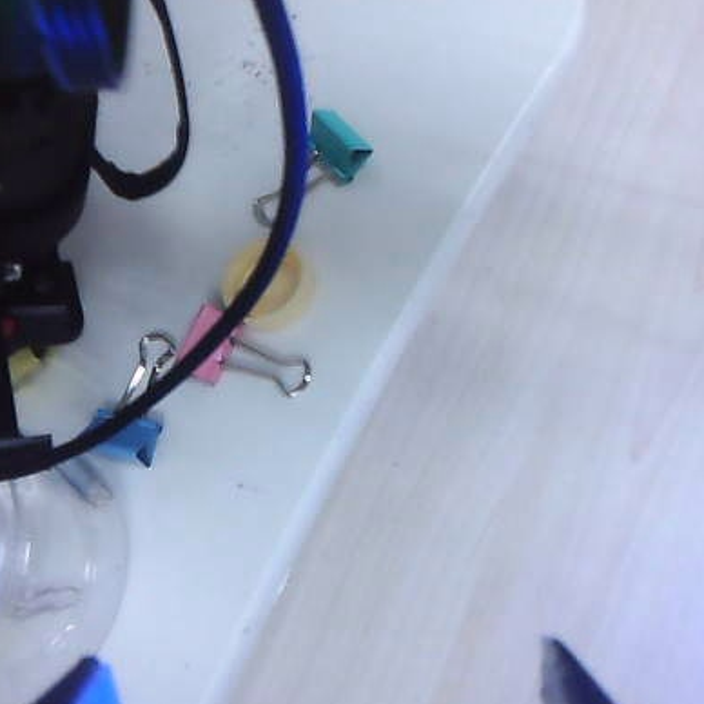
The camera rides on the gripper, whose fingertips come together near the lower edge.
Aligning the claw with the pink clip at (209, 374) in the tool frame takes 6.5 cm to the left and 7.9 cm down.
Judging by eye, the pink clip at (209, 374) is 30.4 cm from the camera.
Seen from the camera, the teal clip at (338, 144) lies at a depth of 31.7 cm.
